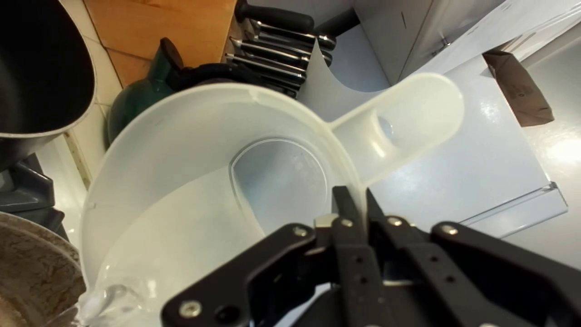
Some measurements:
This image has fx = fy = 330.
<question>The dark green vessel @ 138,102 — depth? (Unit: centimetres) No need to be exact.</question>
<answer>~41 cm</answer>
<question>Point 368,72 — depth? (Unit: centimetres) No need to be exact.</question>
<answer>~111 cm</answer>
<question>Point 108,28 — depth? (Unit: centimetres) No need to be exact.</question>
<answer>~50 cm</answer>
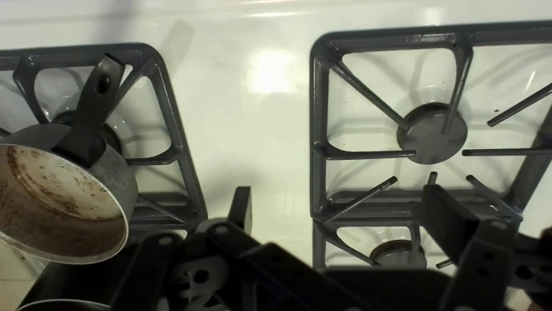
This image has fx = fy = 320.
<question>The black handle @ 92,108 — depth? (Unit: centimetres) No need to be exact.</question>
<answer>~25 cm</answer>
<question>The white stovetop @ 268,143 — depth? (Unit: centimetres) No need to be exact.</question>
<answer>~36 cm</answer>
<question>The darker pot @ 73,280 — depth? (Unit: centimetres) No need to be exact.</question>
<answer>~37 cm</answer>
